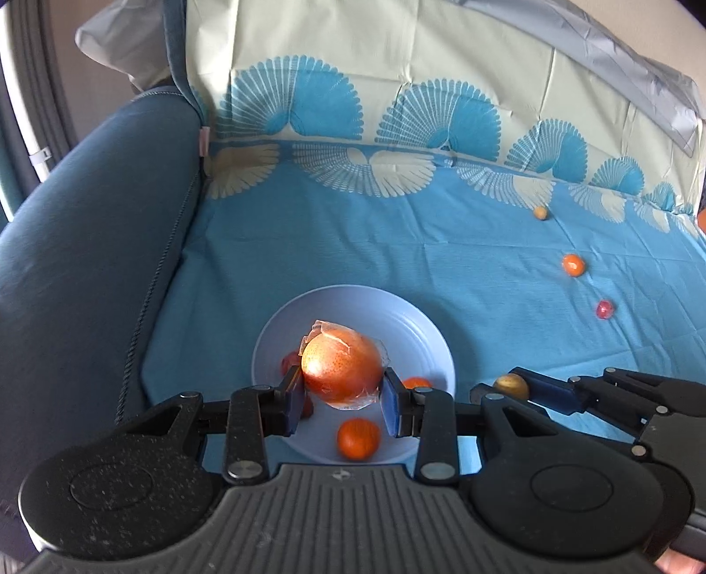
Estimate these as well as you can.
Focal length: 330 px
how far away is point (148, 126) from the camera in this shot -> 0.370 m
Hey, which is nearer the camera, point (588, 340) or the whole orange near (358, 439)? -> The whole orange near (358, 439)
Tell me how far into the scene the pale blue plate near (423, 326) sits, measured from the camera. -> 0.346 m
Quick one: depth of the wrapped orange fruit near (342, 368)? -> 0.132 m
